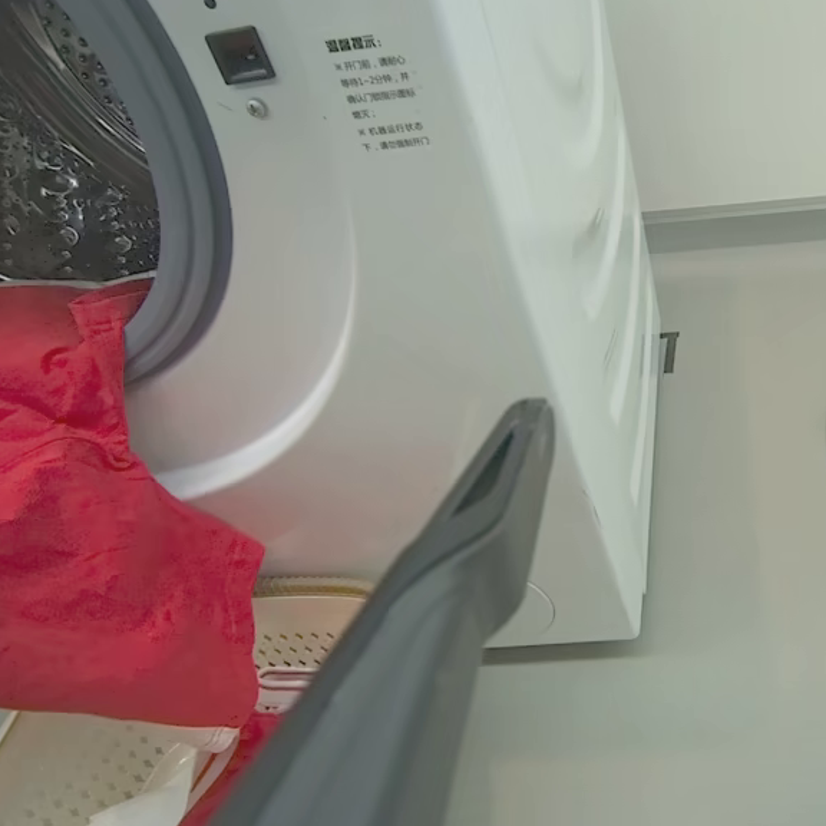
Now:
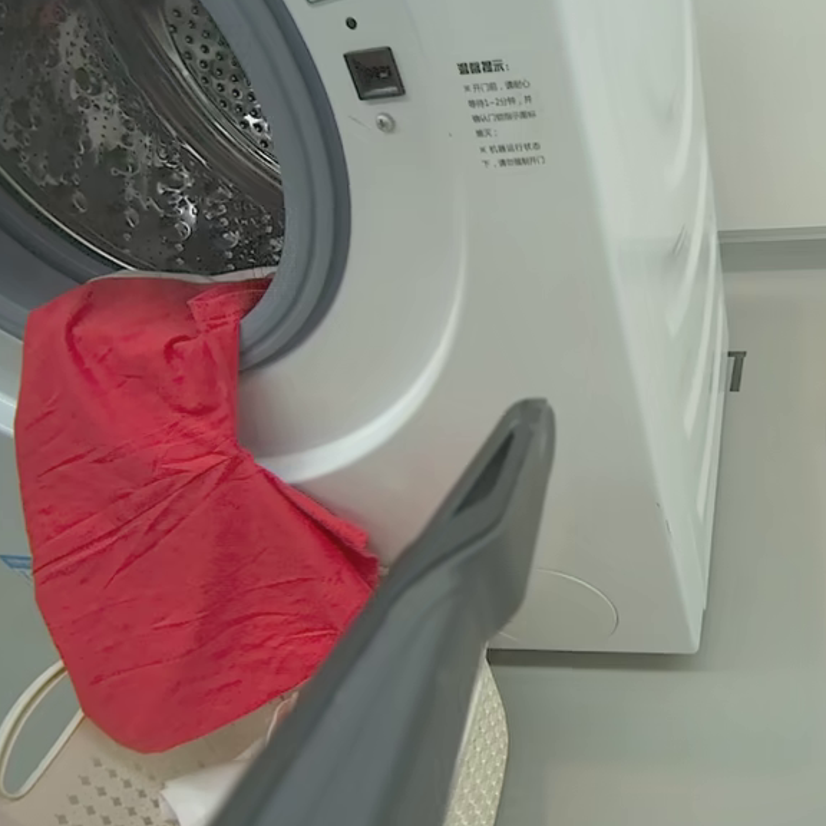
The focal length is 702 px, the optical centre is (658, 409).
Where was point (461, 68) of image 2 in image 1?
[329, 45]
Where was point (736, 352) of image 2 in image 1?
[668, 333]
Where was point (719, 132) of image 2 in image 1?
[638, 111]
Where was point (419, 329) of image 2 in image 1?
[316, 326]
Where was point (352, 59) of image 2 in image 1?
[214, 41]
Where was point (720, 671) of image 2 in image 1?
[663, 655]
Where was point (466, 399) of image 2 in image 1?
[373, 396]
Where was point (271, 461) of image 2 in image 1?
[168, 474]
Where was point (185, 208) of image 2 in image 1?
[72, 212]
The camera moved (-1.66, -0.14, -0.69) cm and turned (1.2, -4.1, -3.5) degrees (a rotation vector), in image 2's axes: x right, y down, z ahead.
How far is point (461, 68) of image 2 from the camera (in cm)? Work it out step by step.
Same point in image 1: (329, 45)
Lens distortion: small
Corrected for the turn = (329, 45) rotated by (-1.2, 4.1, 3.5) degrees = (413, 57)
Shift in x = 413 − 461 = -48 px
Pixels from centre = 413 − 658 = -245 px
Depth = (focal length × move right − pixels from centre × move ahead) ÷ shift = (702 × (-1.66) − (-245) × (-0.69)) ÷ (-48) = (-1165.32 − 169.05) ÷ (-48) = -1334.37 ÷ (-48) = 27.8 cm
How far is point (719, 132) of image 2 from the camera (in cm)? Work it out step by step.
Same point in image 1: (638, 111)
Lens distortion: small
Corrected for the turn = (638, 111) rotated by (-1.2, 4.1, 3.5) degrees = (706, 129)
Shift in x = 706 − 719 = -13 px
Pixels from centre = 706 − 658 = 48 px
Depth = (focal length × move right − pixels from centre × move ahead) ÷ shift = (702 × (-1.66) − 48 × (-0.69)) ÷ (-13) = (-1165.32 − (-33.12)) ÷ (-13) = -1132.2 ÷ (-13) = 87.1 cm
